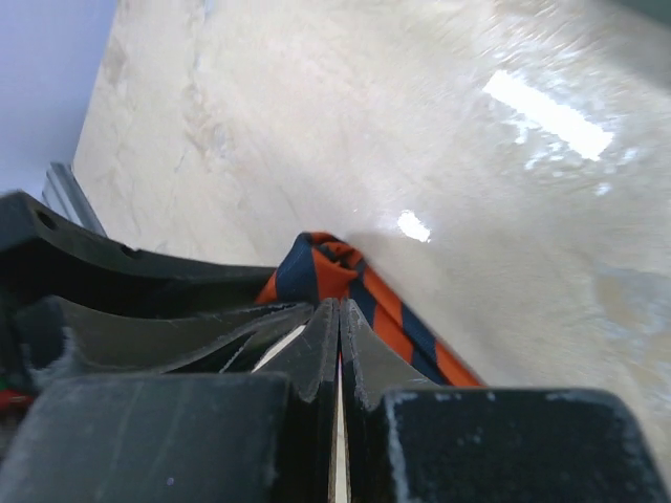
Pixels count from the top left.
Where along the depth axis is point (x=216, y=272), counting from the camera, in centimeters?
17 cm
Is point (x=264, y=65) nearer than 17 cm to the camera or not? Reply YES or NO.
NO
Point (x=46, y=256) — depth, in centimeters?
11 cm
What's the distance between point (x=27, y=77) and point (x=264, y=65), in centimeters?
31 cm
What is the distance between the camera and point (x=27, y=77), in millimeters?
420 mm
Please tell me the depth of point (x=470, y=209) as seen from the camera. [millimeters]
196 mm
